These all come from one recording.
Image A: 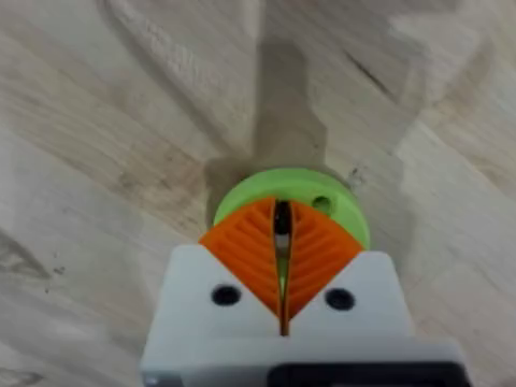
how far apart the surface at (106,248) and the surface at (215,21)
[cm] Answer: 15 cm
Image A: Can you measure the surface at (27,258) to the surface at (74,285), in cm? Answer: 3 cm
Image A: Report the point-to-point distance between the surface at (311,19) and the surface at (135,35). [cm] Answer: 8 cm
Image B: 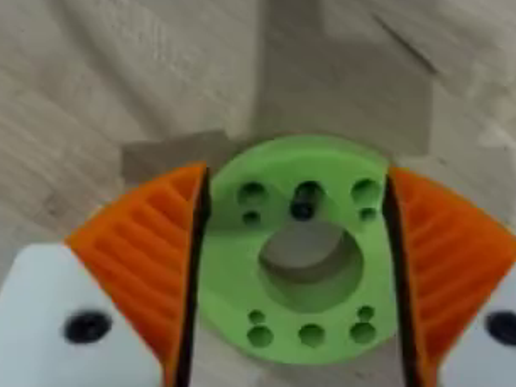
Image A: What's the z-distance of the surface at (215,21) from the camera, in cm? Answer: 18 cm
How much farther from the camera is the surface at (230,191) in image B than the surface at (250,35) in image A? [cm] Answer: 3 cm
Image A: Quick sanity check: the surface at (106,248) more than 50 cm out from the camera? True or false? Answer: False
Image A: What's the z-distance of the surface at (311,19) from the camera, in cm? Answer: 18 cm
